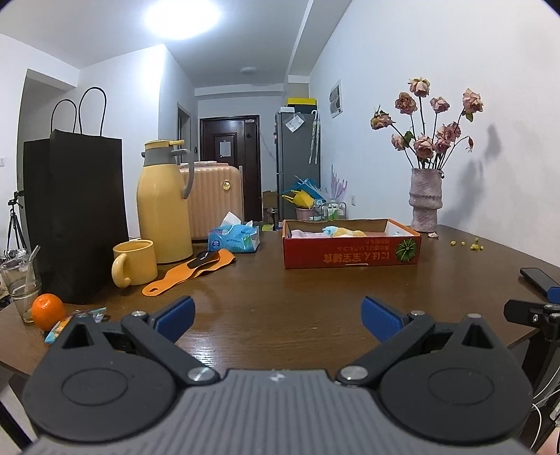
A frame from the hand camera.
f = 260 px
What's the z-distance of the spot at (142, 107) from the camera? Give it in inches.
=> Roughly 100.5in from the viewpoint.
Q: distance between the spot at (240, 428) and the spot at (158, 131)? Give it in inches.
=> Close to 127.1in.
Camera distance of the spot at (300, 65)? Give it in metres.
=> Roughly 3.209m from the viewpoint.
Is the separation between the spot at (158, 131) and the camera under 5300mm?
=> yes
